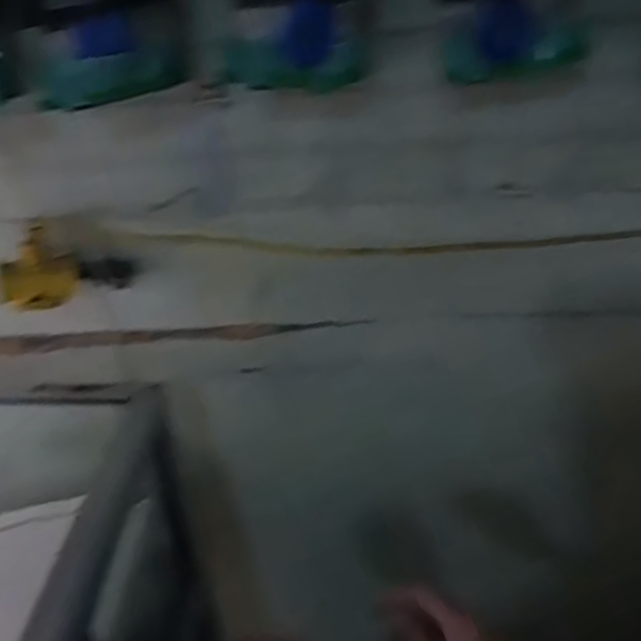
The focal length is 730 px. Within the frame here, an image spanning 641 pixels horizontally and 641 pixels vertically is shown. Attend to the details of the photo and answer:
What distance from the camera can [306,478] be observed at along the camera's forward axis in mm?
1047

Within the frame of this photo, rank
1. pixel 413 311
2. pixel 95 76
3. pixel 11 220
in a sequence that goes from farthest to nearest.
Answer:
pixel 413 311, pixel 11 220, pixel 95 76

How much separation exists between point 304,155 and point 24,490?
62.9 cm

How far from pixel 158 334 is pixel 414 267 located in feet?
1.089

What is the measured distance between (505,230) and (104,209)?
1.471ft

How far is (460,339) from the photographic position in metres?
0.938

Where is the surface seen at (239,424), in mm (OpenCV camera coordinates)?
(-111, 141, 1007)

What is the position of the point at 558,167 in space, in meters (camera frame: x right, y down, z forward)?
(0.253, -0.163, 0.771)

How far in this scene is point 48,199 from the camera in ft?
2.515

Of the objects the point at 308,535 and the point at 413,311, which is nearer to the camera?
the point at 413,311

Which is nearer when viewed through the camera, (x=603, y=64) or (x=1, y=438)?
(x=603, y=64)

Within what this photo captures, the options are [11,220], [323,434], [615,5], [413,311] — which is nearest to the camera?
[615,5]

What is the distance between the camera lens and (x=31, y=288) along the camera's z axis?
0.792m

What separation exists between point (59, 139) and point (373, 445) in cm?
57.2

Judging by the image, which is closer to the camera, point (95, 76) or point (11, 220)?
point (95, 76)

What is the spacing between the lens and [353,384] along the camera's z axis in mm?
979

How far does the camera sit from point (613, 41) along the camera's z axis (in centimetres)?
67.1

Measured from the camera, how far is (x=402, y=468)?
3.376 feet

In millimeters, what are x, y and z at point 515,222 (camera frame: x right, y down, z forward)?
(221, -111, 826)

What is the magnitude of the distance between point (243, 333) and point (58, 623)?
1.337ft

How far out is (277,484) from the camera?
104.7cm

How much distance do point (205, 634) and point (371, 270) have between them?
0.540m

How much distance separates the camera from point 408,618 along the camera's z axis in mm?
499
